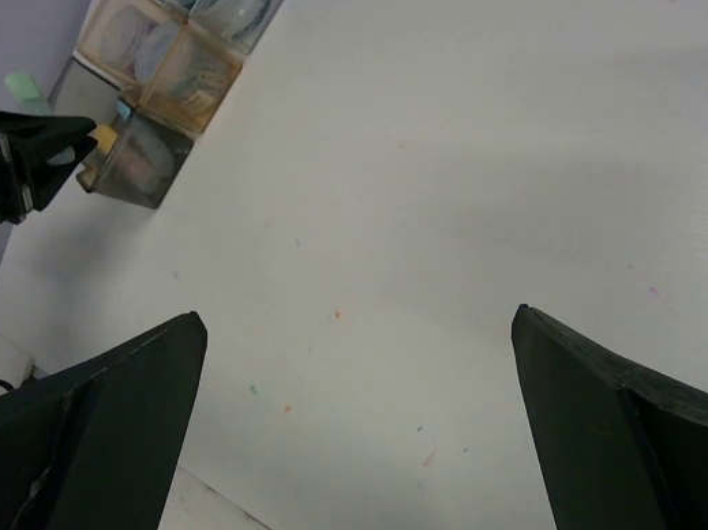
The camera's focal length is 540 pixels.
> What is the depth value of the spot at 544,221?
28.2cm.
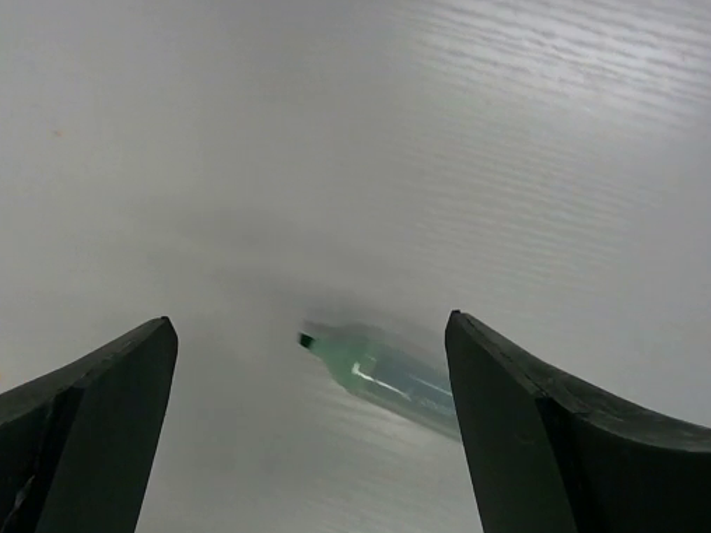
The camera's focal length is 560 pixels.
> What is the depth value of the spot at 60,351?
24.5cm.
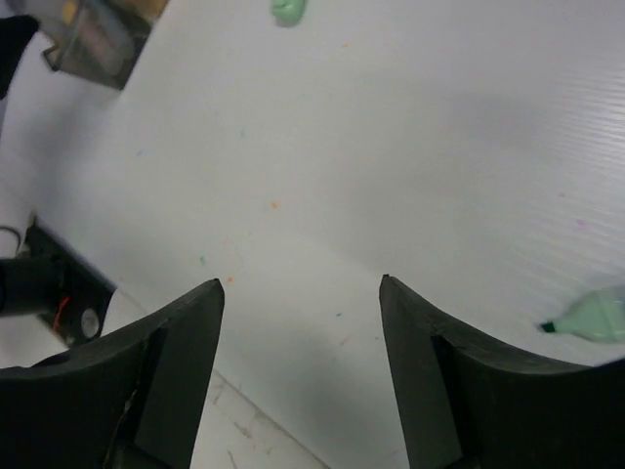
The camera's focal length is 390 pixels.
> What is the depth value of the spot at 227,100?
30.8cm.
